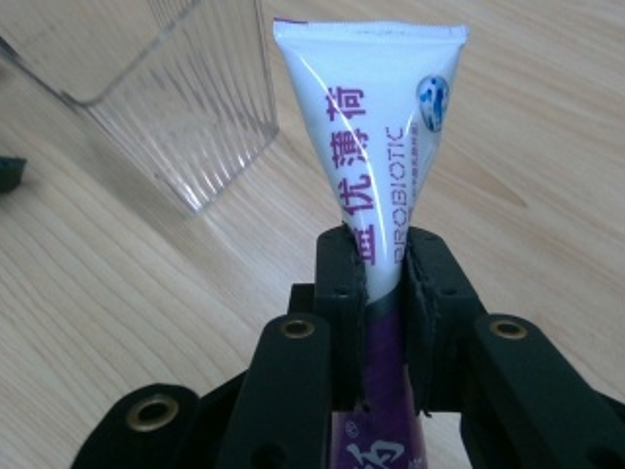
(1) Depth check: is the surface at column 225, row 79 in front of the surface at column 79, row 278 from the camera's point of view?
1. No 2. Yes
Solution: 2
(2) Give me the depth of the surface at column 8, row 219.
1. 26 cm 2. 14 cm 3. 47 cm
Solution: 1
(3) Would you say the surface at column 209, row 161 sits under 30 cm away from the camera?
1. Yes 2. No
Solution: 1
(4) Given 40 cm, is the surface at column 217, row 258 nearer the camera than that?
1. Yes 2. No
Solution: 1
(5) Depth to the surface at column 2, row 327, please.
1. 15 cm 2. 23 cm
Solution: 2
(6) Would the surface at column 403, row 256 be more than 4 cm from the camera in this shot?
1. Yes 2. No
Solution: 1
